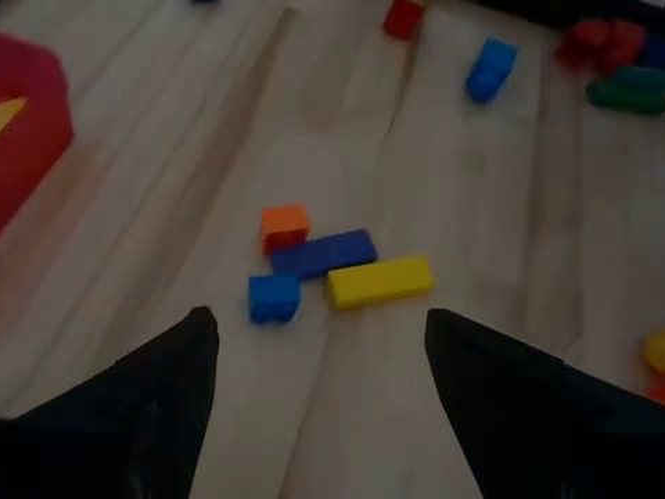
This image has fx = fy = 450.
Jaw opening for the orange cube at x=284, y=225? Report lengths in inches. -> 1.3 in
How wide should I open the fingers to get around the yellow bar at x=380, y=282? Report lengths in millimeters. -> 28 mm
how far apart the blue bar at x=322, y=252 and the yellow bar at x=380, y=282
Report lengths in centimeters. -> 4.6 cm
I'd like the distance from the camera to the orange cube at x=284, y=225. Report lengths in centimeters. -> 31.0 cm
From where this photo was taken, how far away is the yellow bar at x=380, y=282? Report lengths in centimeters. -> 31.8 cm
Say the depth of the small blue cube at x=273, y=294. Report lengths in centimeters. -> 28.6 cm
